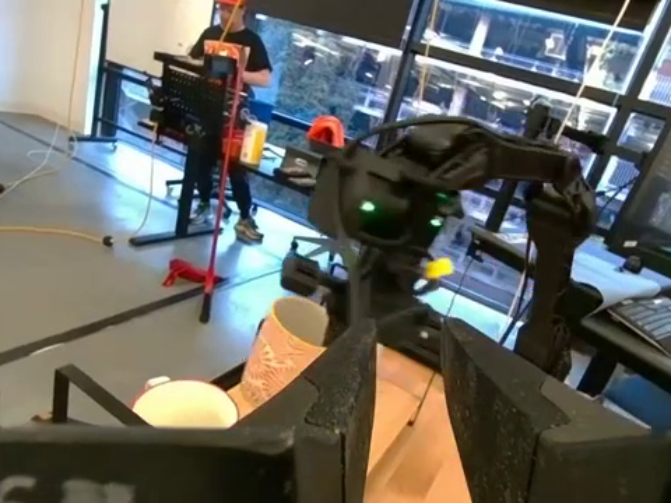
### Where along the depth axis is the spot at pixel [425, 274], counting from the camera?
0.42 meters

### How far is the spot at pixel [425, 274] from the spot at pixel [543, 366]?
0.40 meters

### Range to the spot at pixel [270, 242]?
3.73 meters

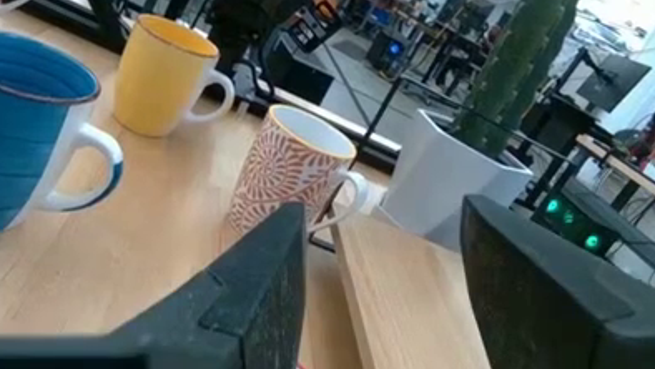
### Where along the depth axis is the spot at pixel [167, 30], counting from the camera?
0.54 meters

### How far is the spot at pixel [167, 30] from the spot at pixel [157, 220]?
0.23 meters

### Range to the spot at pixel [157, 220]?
0.40 meters

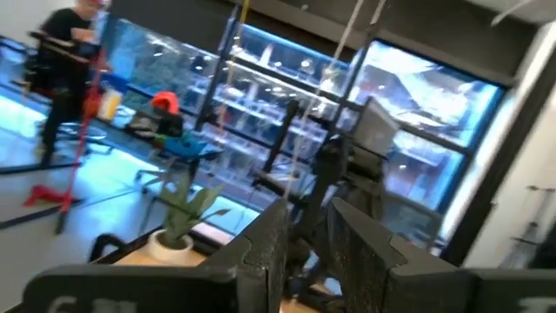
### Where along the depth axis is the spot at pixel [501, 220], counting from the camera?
2.86 meters

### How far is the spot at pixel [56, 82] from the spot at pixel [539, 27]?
4.44 meters

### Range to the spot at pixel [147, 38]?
3.48 meters

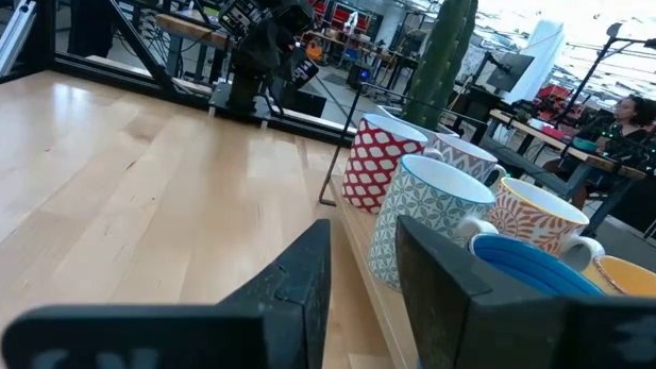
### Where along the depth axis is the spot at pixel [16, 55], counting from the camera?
0.53 meters

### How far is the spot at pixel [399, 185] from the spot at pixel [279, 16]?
0.38 meters

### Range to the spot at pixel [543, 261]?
0.22 meters

